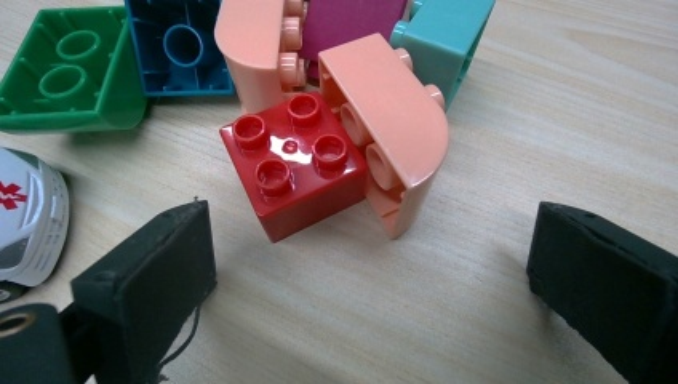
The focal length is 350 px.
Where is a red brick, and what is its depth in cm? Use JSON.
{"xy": [291, 164], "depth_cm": 9.2}
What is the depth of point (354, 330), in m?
0.091
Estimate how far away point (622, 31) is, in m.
0.145
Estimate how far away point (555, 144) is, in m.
0.119
